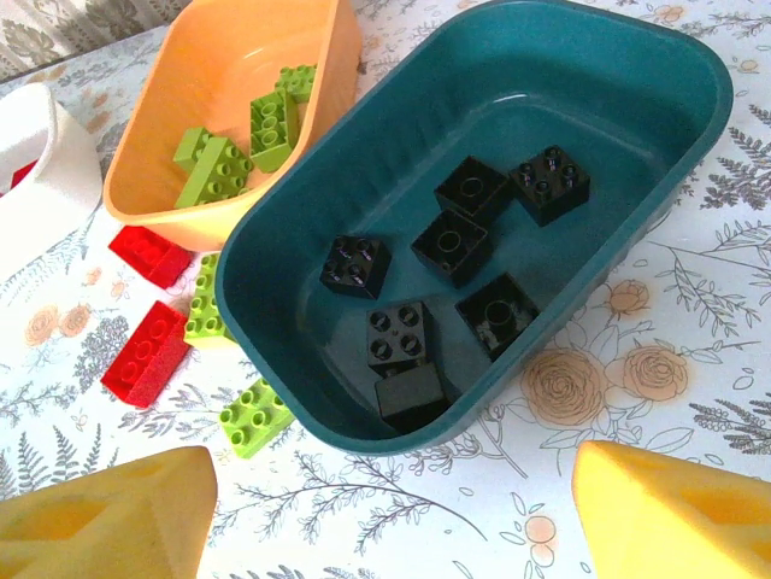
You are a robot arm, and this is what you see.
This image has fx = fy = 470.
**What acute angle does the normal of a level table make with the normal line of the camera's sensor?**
approximately 33°

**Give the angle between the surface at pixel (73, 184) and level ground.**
approximately 78°

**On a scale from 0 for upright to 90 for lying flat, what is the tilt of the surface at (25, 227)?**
approximately 11°

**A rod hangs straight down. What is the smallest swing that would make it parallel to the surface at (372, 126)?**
approximately 7°

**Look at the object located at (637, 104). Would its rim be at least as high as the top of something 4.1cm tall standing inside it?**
yes

